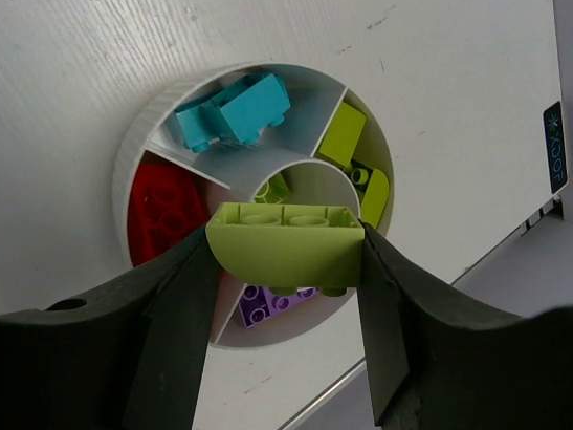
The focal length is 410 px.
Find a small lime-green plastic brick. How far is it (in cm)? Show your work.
Location: (271, 245)
Edges: (208, 243), (361, 248)
Span in the image = sqrt((361 - 208)^2 + (248 - 243)^2) = 153 px
Actual span: about 4.7 cm
Distance from the camera = focal length * actual span / span in the image = 410 * 4.7 / 153 = 12.6 cm
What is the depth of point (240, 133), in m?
0.19
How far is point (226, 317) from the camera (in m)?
0.20
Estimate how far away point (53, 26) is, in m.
0.22
